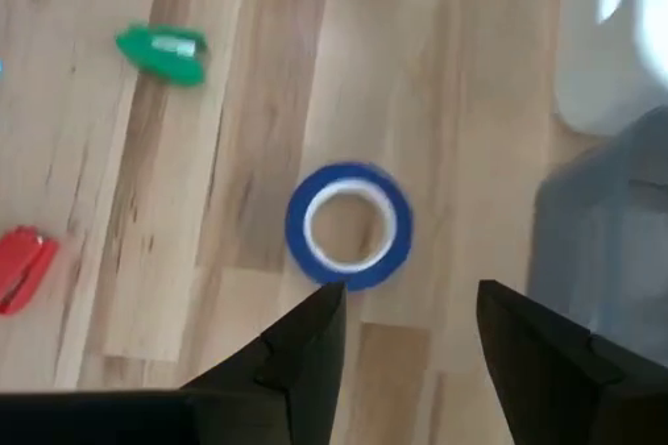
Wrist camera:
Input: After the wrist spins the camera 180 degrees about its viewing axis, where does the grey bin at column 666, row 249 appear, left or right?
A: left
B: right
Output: A
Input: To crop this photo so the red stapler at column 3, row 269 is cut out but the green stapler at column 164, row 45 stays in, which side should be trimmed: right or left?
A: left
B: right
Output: A
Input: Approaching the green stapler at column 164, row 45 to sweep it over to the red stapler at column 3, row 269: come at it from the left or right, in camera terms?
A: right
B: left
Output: A
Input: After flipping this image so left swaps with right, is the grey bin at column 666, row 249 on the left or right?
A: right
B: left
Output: B
